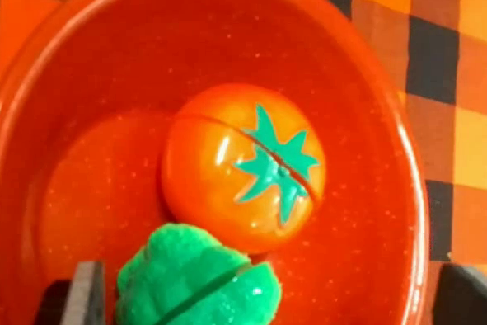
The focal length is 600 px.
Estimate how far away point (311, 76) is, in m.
0.213
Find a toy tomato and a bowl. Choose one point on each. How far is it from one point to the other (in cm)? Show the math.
Toy tomato: at (241, 170), depth: about 19.2 cm
Bowl: at (194, 21), depth: about 19.8 cm
Difference in the image plane: about 5.1 cm
Depth difference = 19.8 - 19.2 = 0.6 cm
Distance = sqrt(difference in the image plane^2 + depth difference^2) = sqrt(5.1^2 + 0.6^2) = 5.1 cm
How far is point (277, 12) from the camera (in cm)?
19.6
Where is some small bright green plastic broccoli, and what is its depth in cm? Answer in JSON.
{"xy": [198, 298], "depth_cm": 17.4}
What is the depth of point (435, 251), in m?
0.306
